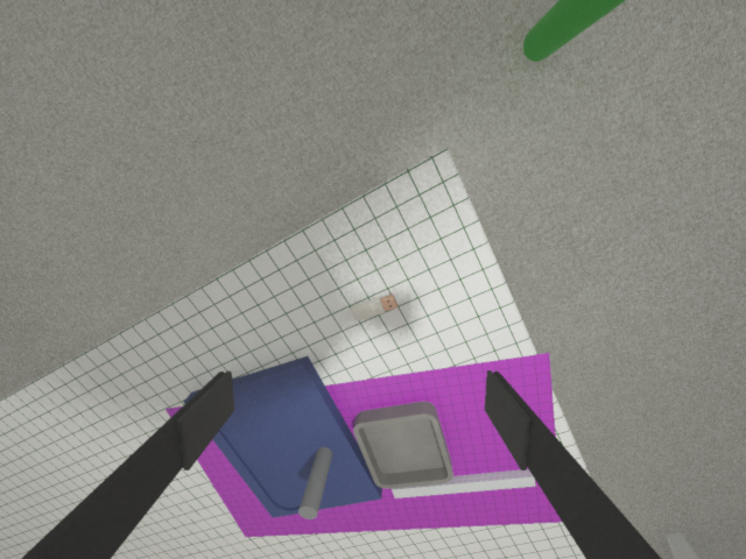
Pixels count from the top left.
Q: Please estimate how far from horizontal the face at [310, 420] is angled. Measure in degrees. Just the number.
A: 0
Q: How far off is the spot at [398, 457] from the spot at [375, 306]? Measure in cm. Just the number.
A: 19
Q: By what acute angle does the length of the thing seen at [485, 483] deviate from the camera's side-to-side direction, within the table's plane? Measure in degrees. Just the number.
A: 16
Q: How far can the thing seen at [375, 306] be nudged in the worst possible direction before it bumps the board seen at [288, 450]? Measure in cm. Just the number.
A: 7
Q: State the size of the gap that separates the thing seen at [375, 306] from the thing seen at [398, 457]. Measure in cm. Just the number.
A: 11
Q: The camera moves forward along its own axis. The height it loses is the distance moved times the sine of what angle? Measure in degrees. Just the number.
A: 68
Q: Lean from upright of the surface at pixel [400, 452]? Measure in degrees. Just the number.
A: 90
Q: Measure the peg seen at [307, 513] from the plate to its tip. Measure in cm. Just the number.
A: 6
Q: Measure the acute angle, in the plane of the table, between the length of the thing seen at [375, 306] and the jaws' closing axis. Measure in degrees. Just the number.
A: 22
